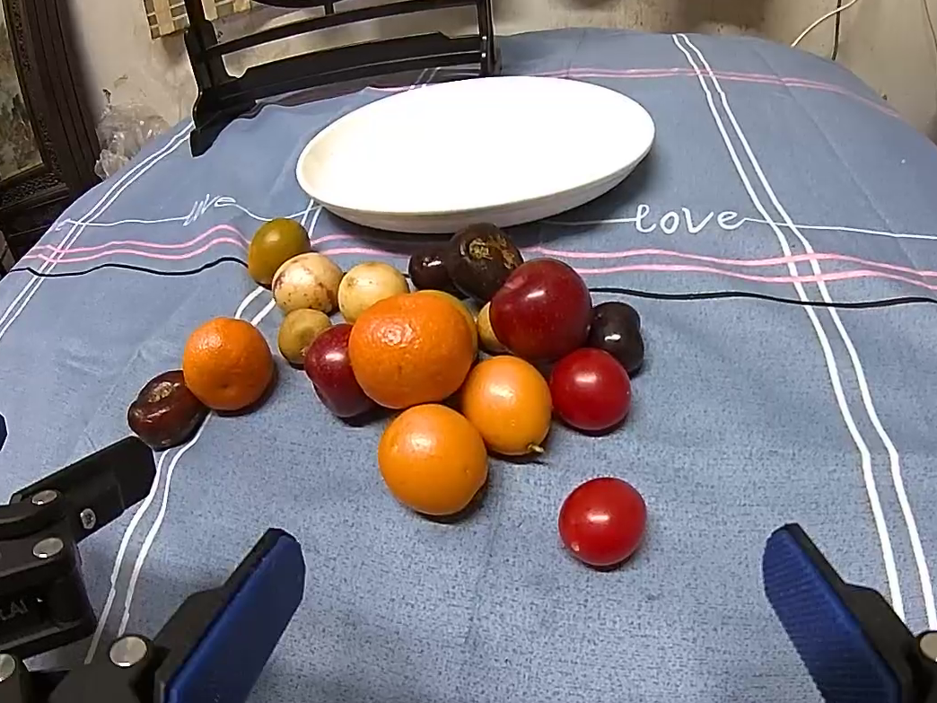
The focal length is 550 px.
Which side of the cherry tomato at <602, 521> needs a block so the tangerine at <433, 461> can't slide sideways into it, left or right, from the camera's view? left
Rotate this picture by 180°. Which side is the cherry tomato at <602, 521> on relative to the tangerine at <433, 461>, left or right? left
